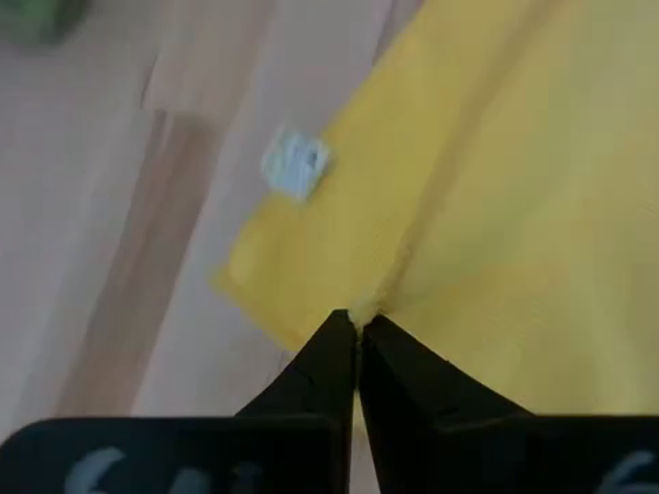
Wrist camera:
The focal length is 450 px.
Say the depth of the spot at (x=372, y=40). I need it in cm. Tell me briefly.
The distance from the camera to the spot at (x=372, y=40) is 16.6 cm.
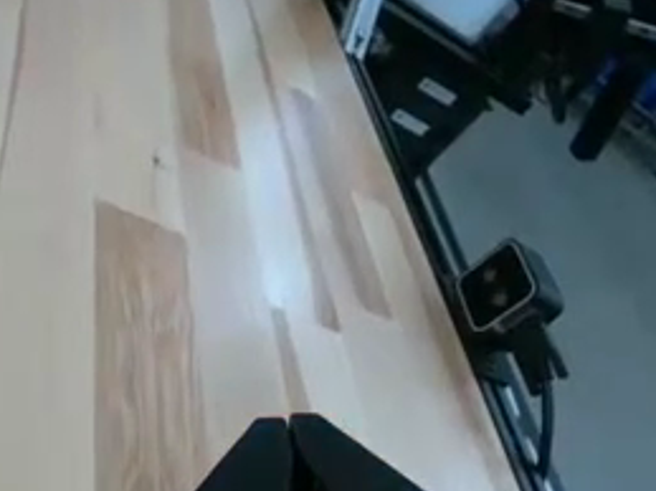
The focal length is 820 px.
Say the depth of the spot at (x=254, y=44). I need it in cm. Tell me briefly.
The distance from the camera to the spot at (x=254, y=44) is 59.2 cm.
